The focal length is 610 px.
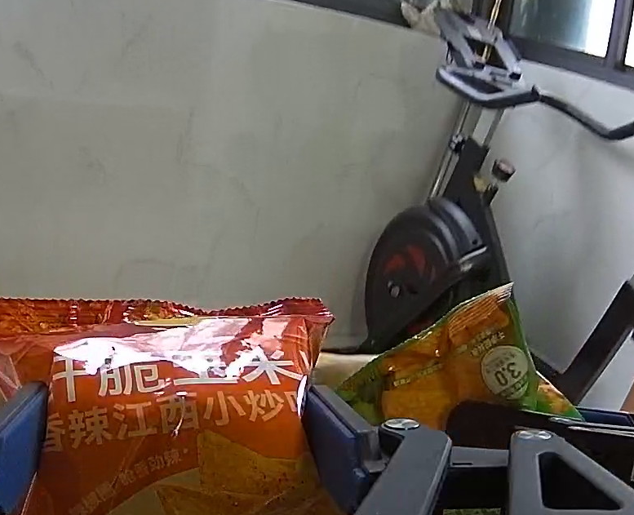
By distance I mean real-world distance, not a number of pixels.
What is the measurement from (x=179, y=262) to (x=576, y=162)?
111.9cm

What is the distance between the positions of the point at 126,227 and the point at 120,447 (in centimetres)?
153.8

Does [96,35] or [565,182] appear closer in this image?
[96,35]

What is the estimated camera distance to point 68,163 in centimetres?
144.3

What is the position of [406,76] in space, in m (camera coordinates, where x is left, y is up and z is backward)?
(-0.279, 0.525, -1.724)

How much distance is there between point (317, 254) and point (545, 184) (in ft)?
2.321

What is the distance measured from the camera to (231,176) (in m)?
1.637

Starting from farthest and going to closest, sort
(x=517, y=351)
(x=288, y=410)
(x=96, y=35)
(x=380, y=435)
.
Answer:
1. (x=96, y=35)
2. (x=517, y=351)
3. (x=288, y=410)
4. (x=380, y=435)

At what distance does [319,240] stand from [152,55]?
0.732m

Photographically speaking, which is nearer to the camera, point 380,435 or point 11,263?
point 380,435

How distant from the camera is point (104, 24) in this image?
4.419ft

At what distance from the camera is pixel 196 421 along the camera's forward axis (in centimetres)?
11.8

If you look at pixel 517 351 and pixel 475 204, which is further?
pixel 475 204

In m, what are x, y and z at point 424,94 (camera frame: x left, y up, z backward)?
(-0.337, 0.482, -1.765)

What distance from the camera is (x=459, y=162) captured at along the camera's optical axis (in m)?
1.475

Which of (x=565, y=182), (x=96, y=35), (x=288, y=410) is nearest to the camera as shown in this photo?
(x=288, y=410)

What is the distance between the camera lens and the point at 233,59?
1.513 meters

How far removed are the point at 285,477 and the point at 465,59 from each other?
4.437ft

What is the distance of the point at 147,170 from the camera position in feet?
5.041

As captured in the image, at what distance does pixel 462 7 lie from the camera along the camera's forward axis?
6.208 ft

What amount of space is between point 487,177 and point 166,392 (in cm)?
140.2

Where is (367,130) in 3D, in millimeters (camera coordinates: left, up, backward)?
(-154, 366, -1740)

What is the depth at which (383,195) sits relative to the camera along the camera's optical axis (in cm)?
184.1
